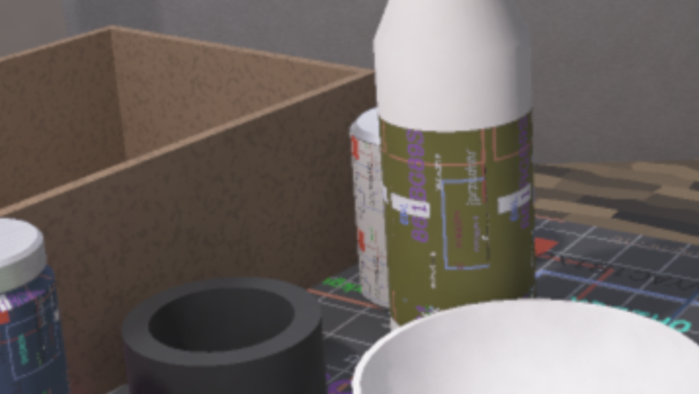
Q: In this image, is point (207, 49) over 180 cm away from the camera? True or false?
A: False.
Q: how far past point (377, 153) is point (141, 141), depth-wise
A: Point (141, 141) is farther by 25.6 cm.
Q: What margin of depth does point (163, 41) have over point (508, 367)?
A: It's 30.3 cm farther away.
Q: In the actual world, point (141, 141) is how far from point (163, 41)?
A: My estimate is 9.0 cm.
